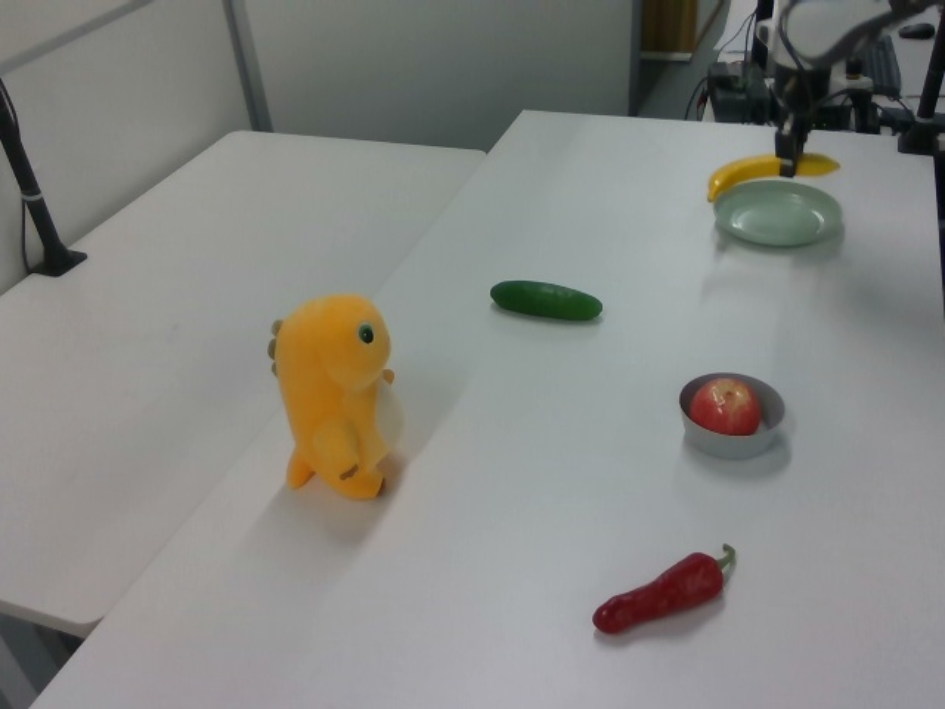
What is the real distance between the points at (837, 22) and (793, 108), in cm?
22.8
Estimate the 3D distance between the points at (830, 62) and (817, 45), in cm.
3.3
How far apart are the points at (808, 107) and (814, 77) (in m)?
0.075
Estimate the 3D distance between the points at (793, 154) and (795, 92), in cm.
9.1
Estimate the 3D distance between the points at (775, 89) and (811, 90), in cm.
5.0
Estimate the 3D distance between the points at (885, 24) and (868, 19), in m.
0.019
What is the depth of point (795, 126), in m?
1.287
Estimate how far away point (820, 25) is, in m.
1.059
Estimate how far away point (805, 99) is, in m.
1.256
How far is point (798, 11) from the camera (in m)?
1.075
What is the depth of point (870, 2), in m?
1.011
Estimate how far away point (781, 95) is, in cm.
126.9
